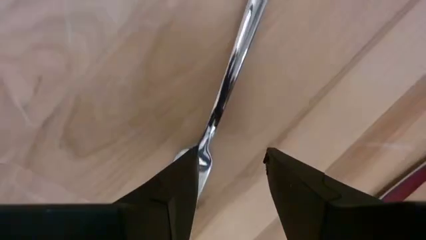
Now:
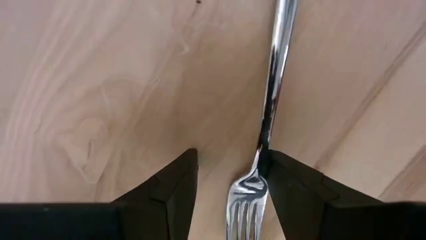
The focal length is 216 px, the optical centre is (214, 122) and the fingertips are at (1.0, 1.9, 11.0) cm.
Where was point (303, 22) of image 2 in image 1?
[268, 21]
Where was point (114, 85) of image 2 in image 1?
[83, 20]
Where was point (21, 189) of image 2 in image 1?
out of view
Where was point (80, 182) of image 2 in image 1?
[18, 121]
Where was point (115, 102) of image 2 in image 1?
[80, 38]
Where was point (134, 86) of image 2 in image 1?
[105, 26]
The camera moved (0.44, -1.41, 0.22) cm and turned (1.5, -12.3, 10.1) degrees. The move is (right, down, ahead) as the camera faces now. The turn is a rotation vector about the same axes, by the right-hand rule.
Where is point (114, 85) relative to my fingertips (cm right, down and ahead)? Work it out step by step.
In image 1: (83, 20)
Lens distortion: small
With the camera's turn undone = (83, 20) rotated by (-1.5, 12.3, -10.1) degrees = (128, 55)
Shift in y = 55 − 85 = -30 px
Pixels from centre = 55 − 122 = -67 px
Depth = (focal length × move down − pixels from centre × move ahead) / shift = (216 × (-1.41) − (-67) × 0.22) / (-30) = (-304.56 − (-14.74)) / (-30) = -289.82 / (-30) = 9.7 cm
Right of the camera = (x − centre x) × depth / focal length = (114 − 214) × 9.7 / 216 = -4.5 cm
Down from the camera = (y − centre y) × depth / focal length = (85 − 122) × 9.7 / 216 = -1.7 cm
From the fingertips = (right, down, depth) − fingertips = (-4.5, -1.7, 9.7) − (1.0, 1.9, 11.0) = (-5.5, -3.6, -1.3) cm
Between the fingers? no
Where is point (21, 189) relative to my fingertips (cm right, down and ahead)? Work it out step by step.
In image 1: out of view, so can't triangulate
Depth ≈ 10.4 cm
Right of the camera = (x − centre x) × depth / focal length = (21 − 214) × 10.4 / 216 = -9.3 cm
Down from the camera = (y − centre y) × depth / focal length = (189 − 122) × 10.4 / 216 = 3.2 cm
From the fingertips = (right, down, depth) − fingertips = (-9.3, 3.2, 10.4) − (1.0, 1.9, 11.0) = (-10.3, 1.3, -0.6) cm
Between the fingers? no
